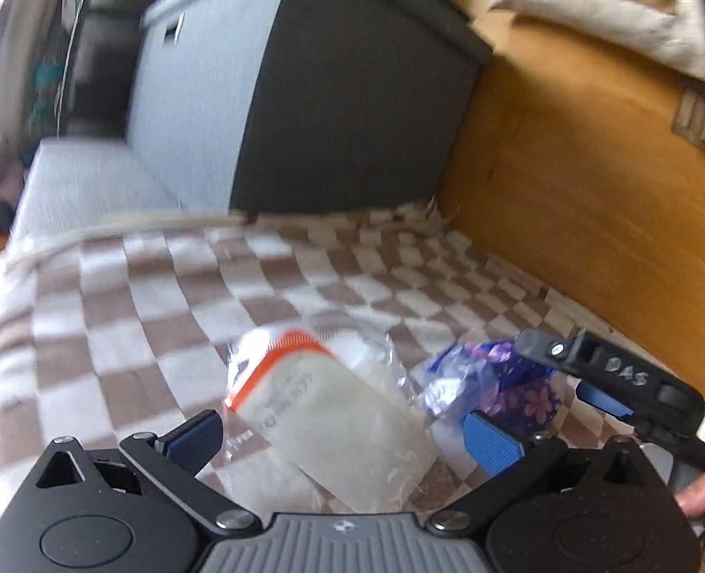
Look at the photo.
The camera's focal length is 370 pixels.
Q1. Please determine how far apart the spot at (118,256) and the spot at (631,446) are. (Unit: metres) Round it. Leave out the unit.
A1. 0.32

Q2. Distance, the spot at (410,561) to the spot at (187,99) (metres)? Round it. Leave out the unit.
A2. 0.53

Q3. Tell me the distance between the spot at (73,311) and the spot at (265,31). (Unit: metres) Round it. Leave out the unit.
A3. 0.29

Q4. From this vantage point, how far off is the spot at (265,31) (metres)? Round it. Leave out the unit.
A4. 0.28

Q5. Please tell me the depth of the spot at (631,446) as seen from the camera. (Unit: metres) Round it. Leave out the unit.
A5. 0.07

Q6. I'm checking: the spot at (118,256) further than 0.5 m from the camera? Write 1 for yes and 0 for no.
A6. 0

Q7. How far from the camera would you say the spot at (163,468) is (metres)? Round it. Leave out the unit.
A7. 0.07

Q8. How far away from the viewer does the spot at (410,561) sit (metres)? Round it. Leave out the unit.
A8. 0.05

